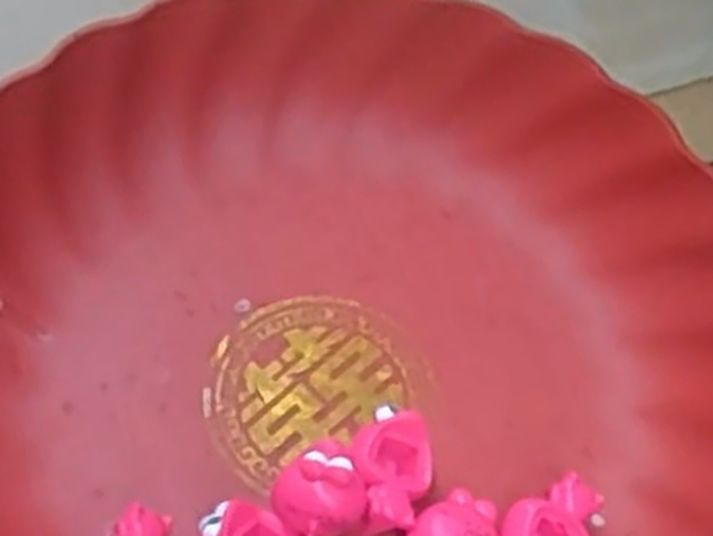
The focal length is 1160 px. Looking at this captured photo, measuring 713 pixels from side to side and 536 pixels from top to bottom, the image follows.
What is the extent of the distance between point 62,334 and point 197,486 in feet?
0.216

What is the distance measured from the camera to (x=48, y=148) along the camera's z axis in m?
0.362

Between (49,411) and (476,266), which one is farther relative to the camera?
(476,266)

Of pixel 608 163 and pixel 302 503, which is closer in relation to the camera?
pixel 302 503

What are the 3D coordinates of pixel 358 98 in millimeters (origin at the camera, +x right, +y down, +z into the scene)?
(1, -57, 399)

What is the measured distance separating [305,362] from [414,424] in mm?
46

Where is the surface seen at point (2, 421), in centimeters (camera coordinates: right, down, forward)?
(-10.6, 4.6, 34.0)

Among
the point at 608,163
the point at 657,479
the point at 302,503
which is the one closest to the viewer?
the point at 302,503

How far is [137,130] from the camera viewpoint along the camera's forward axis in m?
0.380

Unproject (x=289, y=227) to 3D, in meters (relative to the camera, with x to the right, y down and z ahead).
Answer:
(-0.022, -0.013, 0.389)

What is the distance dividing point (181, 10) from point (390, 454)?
6.10 inches

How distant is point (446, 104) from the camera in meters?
0.397

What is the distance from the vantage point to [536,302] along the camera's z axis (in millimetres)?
384

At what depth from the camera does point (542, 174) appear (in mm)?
394

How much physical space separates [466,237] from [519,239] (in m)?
0.018

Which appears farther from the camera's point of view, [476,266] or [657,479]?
[476,266]

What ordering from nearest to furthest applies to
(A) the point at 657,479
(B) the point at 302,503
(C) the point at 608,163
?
(B) the point at 302,503 < (A) the point at 657,479 < (C) the point at 608,163

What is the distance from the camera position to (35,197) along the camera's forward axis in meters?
0.361

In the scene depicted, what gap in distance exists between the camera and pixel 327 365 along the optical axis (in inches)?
14.23

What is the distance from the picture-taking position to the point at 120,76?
37.1 cm

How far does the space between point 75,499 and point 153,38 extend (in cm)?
14.7

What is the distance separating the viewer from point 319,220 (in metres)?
0.393

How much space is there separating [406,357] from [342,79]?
98 millimetres
